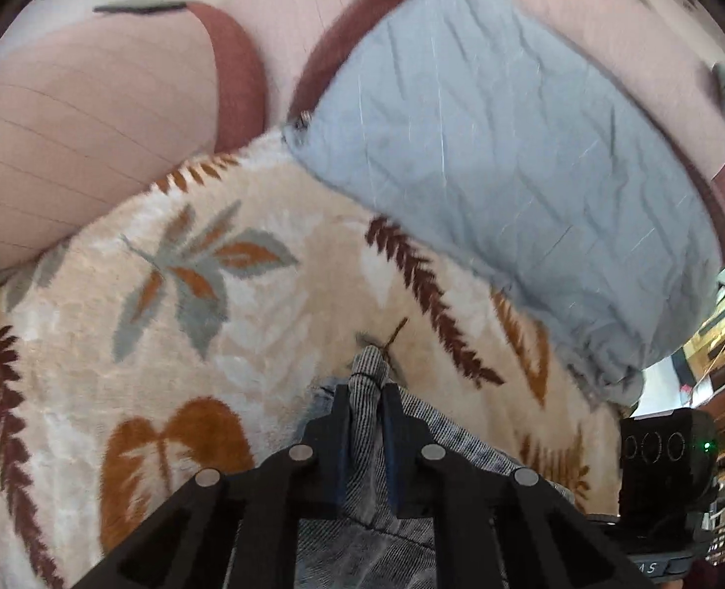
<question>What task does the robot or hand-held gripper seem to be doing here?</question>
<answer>Picking up or handling fabric</answer>
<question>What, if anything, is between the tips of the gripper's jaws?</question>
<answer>The jaws are pinching a bunched-up piece of dark grey, denim-like fabric.</answer>
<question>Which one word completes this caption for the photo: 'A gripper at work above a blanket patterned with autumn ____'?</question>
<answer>Leaves</answer>
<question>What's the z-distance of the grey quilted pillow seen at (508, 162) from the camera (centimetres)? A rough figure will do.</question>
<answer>roughly 30 centimeters</answer>
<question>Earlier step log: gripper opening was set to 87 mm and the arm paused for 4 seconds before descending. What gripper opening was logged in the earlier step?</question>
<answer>87 mm</answer>
